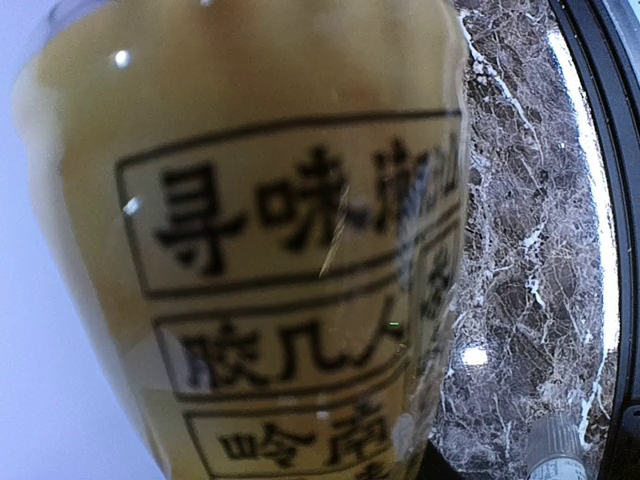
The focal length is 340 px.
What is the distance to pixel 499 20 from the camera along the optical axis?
10.04 inches

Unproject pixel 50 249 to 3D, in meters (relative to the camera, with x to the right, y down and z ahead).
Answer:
(-0.454, 0.014, 0.477)

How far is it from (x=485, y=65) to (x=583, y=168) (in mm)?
133

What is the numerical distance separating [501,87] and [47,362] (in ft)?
2.420

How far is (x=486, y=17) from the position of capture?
262 millimetres

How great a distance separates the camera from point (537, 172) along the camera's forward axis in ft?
0.837

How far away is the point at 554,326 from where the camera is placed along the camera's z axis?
0.824ft

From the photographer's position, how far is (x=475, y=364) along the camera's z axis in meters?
0.294

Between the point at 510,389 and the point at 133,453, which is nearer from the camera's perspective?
the point at 510,389

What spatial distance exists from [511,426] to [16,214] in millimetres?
754

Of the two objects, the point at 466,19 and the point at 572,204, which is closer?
the point at 572,204

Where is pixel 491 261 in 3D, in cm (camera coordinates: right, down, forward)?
(16.4, 1.9, 28.5)

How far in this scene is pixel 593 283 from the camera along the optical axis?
0.754 ft

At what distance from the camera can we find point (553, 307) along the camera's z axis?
252mm

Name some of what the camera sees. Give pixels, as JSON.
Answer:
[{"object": "label", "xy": [300, 291]}]

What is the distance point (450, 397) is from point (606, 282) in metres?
0.191

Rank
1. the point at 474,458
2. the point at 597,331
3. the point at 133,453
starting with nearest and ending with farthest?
the point at 597,331 → the point at 474,458 → the point at 133,453

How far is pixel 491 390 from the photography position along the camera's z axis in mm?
285
